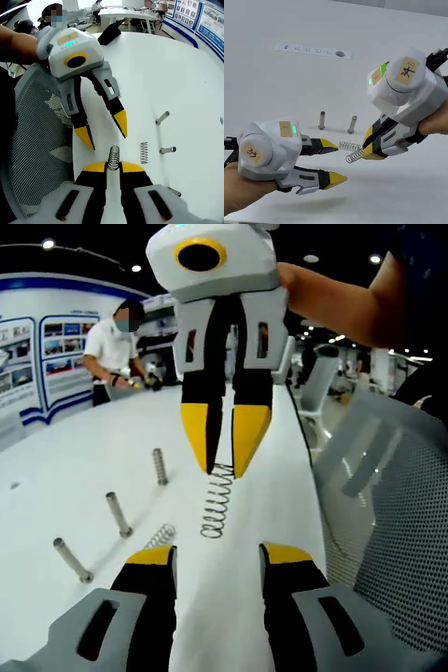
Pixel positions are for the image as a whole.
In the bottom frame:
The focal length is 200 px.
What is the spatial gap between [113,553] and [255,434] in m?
0.192

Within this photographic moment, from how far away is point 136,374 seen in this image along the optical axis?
1.497 meters

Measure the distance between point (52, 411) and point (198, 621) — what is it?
95.36 inches

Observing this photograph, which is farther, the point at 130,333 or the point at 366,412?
the point at 130,333

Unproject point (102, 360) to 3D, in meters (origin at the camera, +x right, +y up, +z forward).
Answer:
(-0.902, 0.673, 1.174)

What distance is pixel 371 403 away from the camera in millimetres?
227

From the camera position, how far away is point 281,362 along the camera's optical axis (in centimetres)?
10.5

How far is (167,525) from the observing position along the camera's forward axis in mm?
206

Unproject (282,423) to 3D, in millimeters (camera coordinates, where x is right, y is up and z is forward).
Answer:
(173, 74, 567)

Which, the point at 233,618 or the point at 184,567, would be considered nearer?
the point at 233,618

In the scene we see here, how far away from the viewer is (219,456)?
37.6 centimetres

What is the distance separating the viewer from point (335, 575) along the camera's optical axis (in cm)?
14.9

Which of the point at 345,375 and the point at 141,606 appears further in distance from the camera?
the point at 345,375

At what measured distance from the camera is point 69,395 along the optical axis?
5.704 ft

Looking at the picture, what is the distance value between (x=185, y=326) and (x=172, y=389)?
1.426m

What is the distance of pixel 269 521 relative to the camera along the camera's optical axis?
220mm

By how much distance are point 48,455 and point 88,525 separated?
15.52 inches
